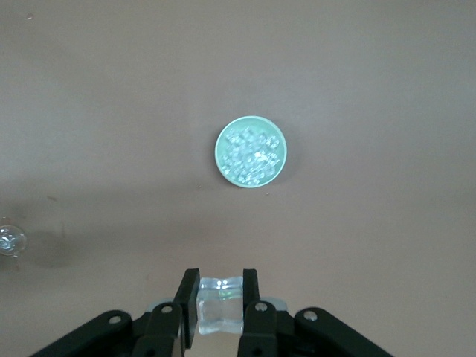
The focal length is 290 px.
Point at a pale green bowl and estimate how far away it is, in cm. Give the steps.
Pixel: (258, 124)
Edges: (215, 152), (286, 152)
Size in pixels = 286 - 215 = 71 px
Actual size ≈ 13.7 cm
Depth = focal length × actual size / size in pixels = 290 × 13.7 / 71 = 56.0 cm
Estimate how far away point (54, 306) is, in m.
0.626
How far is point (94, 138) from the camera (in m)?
0.583
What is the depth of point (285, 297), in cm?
63.8
